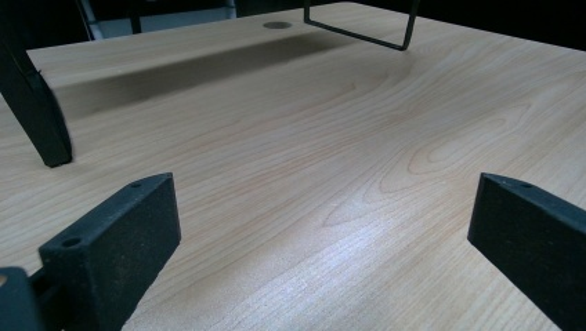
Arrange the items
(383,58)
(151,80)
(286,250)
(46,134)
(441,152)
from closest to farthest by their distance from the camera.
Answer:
(286,250) → (46,134) → (441,152) → (151,80) → (383,58)

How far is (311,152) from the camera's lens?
16.9 centimetres

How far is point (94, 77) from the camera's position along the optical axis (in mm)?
244

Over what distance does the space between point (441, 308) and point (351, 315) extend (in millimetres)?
30

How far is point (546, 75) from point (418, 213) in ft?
0.854

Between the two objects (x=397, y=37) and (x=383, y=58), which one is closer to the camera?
(x=383, y=58)

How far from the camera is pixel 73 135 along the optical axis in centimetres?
17.6

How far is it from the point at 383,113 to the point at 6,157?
0.729ft

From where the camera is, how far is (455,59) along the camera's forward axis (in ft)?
1.015

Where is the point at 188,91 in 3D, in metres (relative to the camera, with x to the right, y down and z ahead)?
(-0.079, -0.057, 0.228)

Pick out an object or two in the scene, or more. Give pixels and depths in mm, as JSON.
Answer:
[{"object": "rack leg", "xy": [38, 116], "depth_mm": 137}]

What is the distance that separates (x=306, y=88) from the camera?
0.785ft

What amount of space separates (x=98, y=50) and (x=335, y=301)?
1.082 ft

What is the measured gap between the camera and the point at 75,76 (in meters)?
0.246

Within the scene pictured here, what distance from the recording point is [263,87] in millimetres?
238

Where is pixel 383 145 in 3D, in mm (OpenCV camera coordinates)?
(53, -12, 177)

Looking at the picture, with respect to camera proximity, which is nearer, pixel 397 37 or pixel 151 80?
pixel 151 80

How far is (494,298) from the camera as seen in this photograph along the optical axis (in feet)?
0.333
